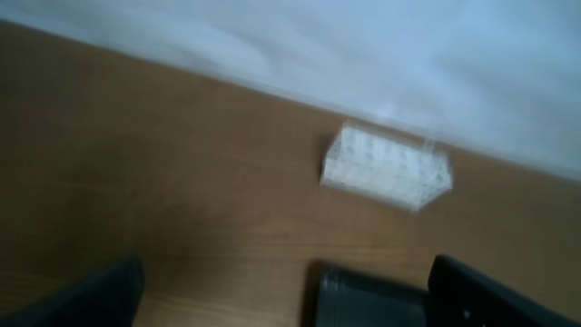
Tell me how far into the scene point (55,50) sits, measured from the camera. Roughly is fine. Answer: Roughly 504 mm from the viewpoint.
Tell me how far into the scene point (222,125) sits, measured from the camera. Roughly is fine. Answer: Roughly 508 mm from the viewpoint.
Tell me how far into the scene point (281,178) sits, measured from the camera. Roughly is fine. Answer: Roughly 481 mm from the viewpoint.
Tell me how far into the scene point (302,143) sits, measured from the camera. Roughly is fine. Answer: Roughly 532 mm from the viewpoint.
